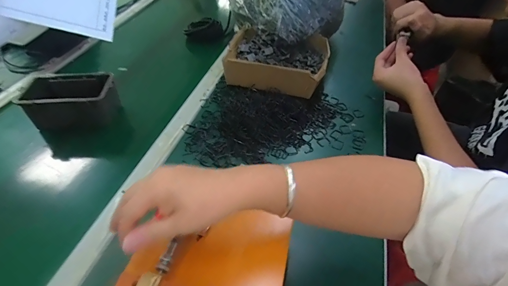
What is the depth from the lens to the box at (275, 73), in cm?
77.5
